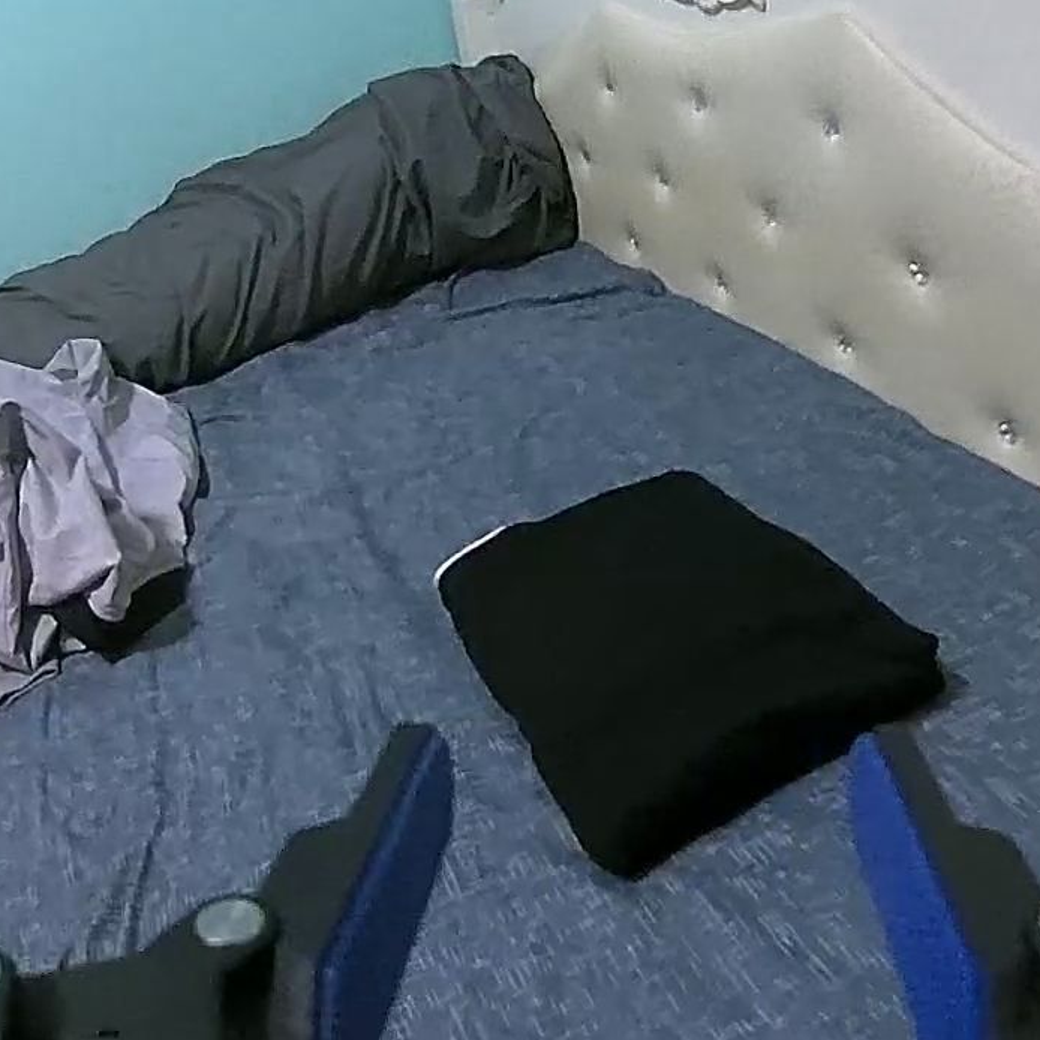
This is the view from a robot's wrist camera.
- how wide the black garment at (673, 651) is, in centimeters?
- About 20.5 centimeters.
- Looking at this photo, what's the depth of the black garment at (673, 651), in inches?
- About 19.9 inches.
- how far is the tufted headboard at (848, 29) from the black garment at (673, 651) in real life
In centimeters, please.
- About 46.9 centimeters.
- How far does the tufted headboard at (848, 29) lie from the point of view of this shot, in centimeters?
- About 60.8 centimeters.
